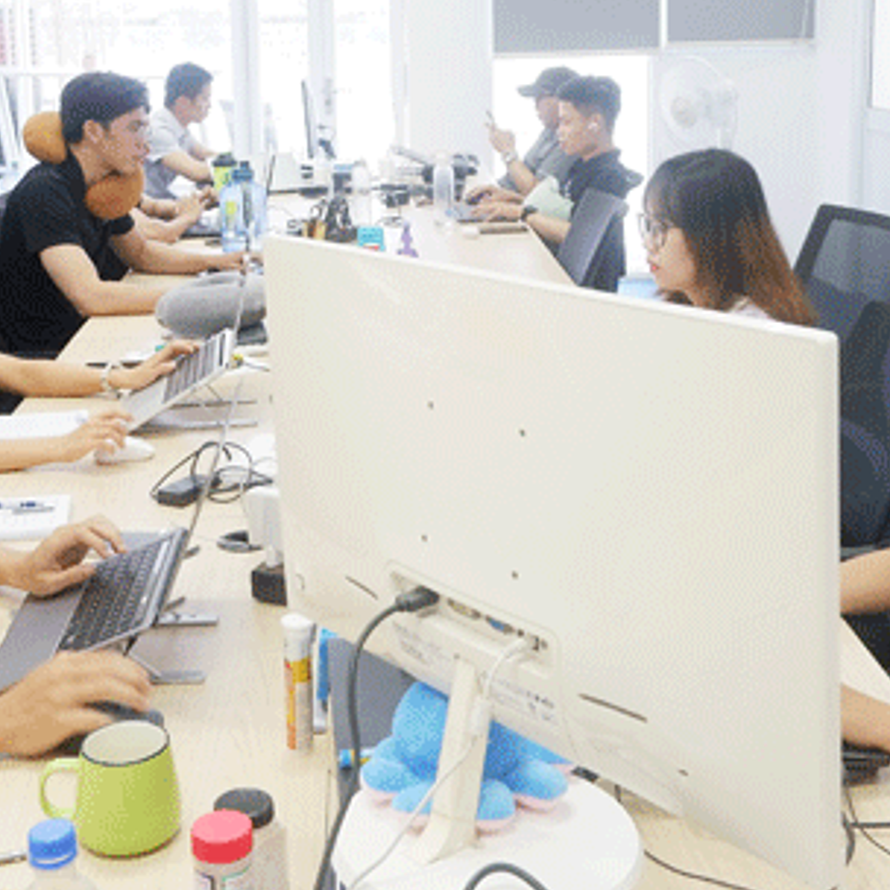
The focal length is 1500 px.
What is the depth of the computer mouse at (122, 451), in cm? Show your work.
Endpoints: (96, 454), (155, 449)
True size ≈ 10.4 cm
Size in the image = sqrt((155 - 96)^2 + (454 - 449)^2) = 59 px
Depth = focal length * true size / size in the image = 1500 * 10.4 / 59 = 264.4 cm
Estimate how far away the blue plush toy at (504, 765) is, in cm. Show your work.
Endpoints: (397, 705), (565, 794)
True size ≈ 14.7 cm
Size in the image = sqrt((565 - 397)^2 + (794 - 705)^2) = 190 px
Depth = focal length * true size / size in the image = 1500 * 14.7 / 190 = 116.1 cm
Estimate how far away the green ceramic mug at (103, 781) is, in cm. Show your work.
Endpoints: (38, 790), (180, 791)
True size ≈ 12.5 cm
Size in the image = sqrt((180 - 38)^2 + (791 - 790)^2) = 142 px
Depth = focal length * true size / size in the image = 1500 * 12.5 / 142 = 132.0 cm
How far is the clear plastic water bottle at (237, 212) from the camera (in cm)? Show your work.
Endpoints: (234, 162), (234, 252)
True size ≈ 31.3 cm
Size in the image = 252 - 162 = 90 px
Depth = focal length * true size / size in the image = 1500 * 31.3 / 90 = 521.7 cm
